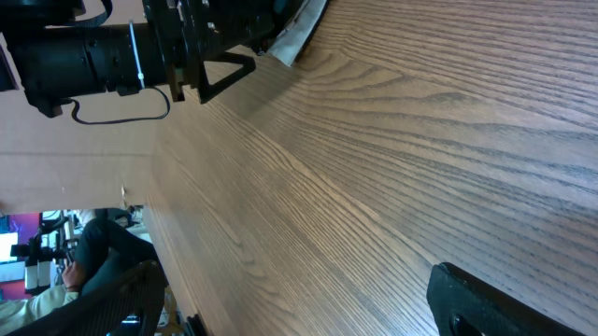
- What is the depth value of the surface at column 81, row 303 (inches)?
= 2.5
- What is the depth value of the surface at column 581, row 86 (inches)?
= 6.8
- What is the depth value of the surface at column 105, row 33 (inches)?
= 9.8
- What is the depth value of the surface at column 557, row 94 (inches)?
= 7.1
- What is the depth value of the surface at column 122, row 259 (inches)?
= 58.2
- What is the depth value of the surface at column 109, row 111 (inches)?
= 27.4
